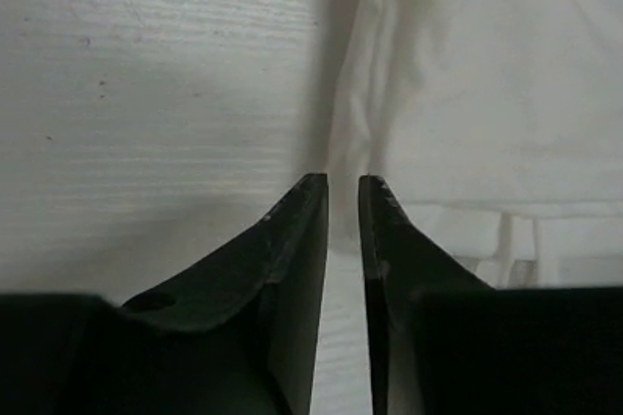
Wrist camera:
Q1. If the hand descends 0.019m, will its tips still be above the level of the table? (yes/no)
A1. Yes.

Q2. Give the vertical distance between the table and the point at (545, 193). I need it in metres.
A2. 0.023m.

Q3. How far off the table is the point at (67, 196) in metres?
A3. 0.000m.

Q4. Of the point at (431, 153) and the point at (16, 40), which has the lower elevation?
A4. The point at (16, 40).

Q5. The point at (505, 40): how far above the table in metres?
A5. 0.029m.

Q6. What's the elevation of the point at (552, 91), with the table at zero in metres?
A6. 0.025m.

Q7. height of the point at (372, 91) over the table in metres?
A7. 0.022m.

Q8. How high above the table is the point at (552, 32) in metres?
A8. 0.028m.

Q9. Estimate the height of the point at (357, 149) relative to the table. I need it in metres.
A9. 0.021m.

